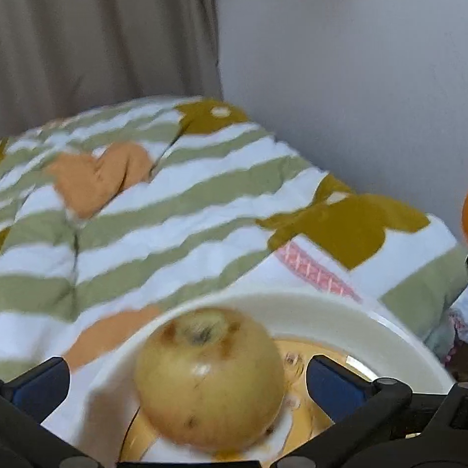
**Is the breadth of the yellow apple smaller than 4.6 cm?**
no

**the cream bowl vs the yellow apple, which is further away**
the cream bowl

